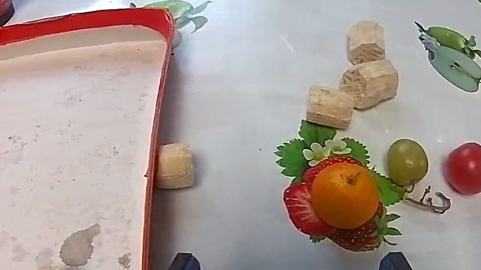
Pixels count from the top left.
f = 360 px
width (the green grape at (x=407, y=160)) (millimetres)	28
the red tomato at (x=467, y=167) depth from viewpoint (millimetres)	200
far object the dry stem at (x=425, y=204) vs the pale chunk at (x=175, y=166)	dry stem
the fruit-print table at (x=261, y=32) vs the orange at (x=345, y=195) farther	fruit-print table
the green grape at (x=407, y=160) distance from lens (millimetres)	200
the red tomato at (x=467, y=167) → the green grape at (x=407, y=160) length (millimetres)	42
